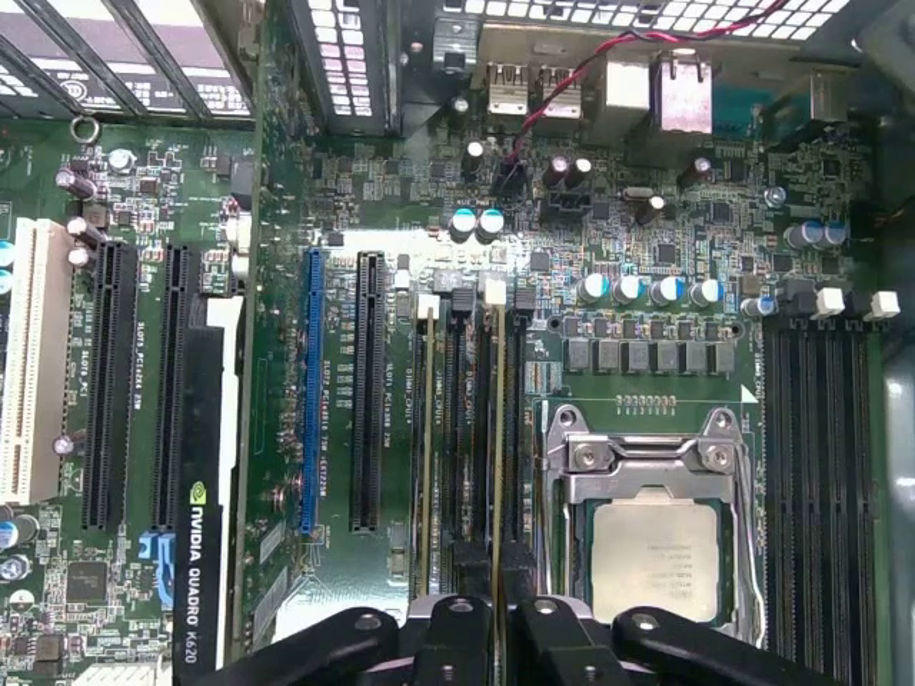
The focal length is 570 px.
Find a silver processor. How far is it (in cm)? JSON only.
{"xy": [656, 562], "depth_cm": 18.6}
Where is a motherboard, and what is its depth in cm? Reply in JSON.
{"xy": [658, 257], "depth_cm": 20.1}
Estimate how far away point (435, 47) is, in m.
0.171
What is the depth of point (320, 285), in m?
0.185
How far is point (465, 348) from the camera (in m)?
0.189
